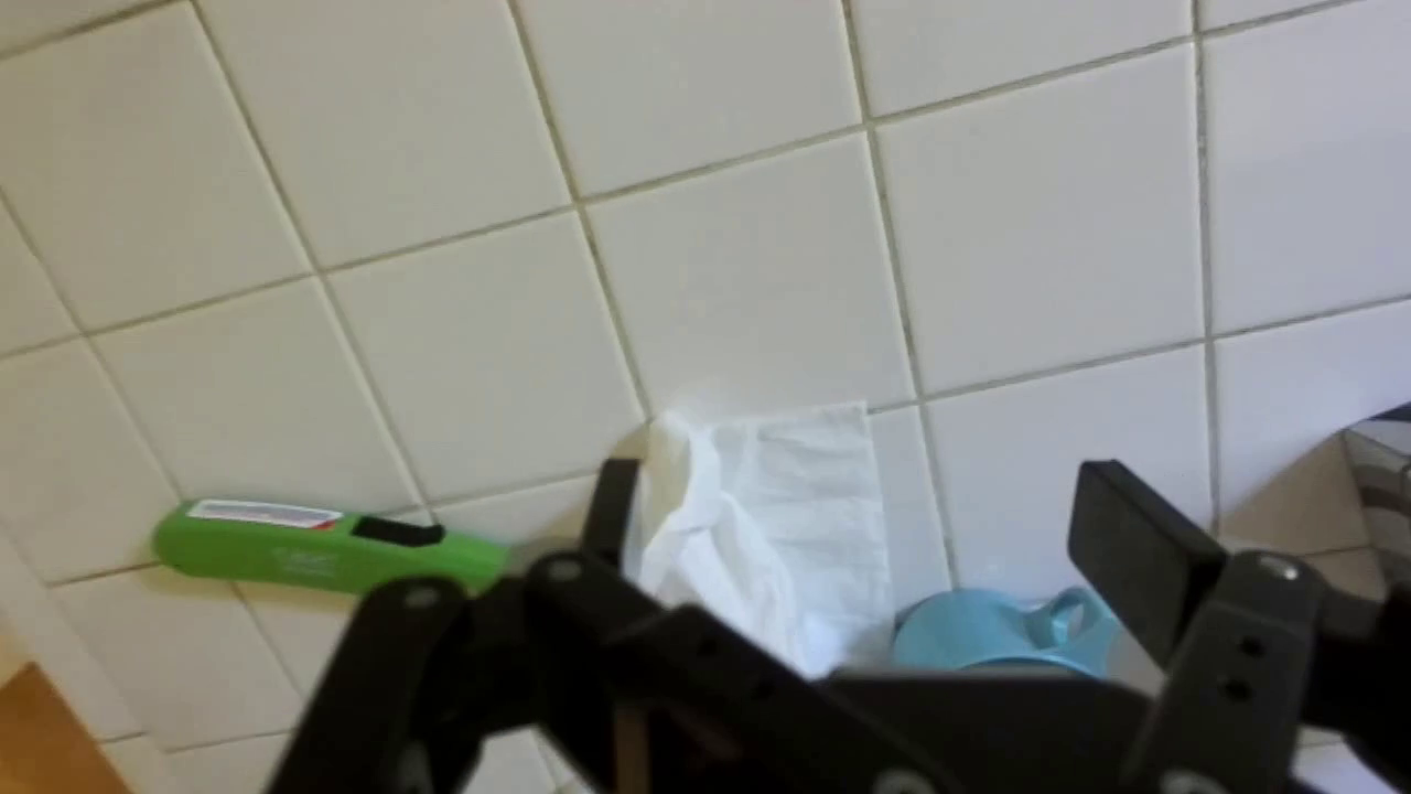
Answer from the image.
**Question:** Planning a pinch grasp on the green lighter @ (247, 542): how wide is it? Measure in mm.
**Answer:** 34

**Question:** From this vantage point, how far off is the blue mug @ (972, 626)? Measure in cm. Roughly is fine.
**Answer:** 32

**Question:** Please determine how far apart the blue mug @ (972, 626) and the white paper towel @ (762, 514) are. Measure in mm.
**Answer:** 96

